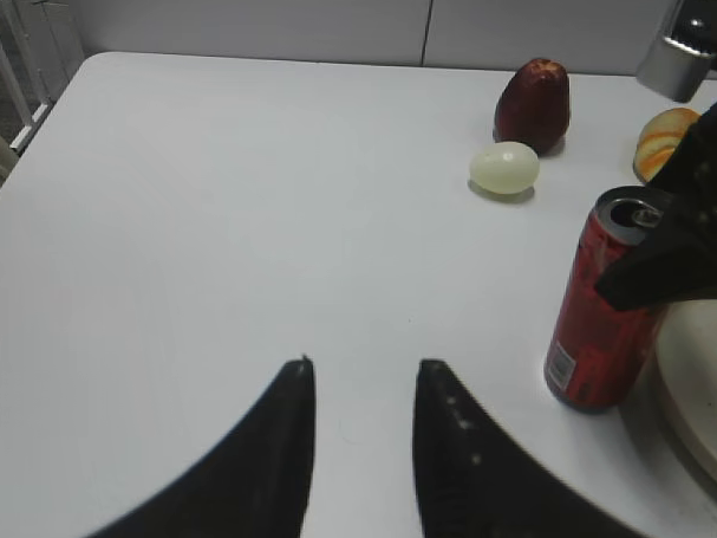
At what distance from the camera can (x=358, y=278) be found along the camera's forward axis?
1.423 ft

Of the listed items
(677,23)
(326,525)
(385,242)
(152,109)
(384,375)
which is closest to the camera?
(677,23)

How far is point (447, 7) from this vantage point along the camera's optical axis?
0.621 m

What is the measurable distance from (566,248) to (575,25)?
31.6 cm

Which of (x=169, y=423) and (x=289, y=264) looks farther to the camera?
(x=289, y=264)

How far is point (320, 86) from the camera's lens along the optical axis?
0.623 meters

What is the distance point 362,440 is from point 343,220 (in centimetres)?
18.9

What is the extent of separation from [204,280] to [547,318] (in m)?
0.249

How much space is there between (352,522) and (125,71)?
0.524 meters

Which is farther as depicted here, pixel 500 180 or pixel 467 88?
pixel 467 88

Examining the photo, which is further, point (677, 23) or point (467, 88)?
point (467, 88)

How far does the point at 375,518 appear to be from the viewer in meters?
0.322

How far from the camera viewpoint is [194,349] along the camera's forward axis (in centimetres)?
38.8

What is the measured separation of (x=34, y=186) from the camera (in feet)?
1.612

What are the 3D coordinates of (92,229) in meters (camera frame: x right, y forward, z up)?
(-0.210, 0.458, 0.031)

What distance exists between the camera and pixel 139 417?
0.355m

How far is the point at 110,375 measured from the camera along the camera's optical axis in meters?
0.374

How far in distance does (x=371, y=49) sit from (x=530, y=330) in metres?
0.398

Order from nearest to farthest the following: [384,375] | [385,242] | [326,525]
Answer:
[326,525] → [384,375] → [385,242]

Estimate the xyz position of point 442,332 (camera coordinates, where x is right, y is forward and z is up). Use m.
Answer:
(0.058, 0.404, -0.044)

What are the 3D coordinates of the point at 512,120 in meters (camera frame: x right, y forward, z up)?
(0.141, 0.532, 0.137)

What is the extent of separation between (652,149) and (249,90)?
39.5 cm

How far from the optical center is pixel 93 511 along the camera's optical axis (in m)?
0.321
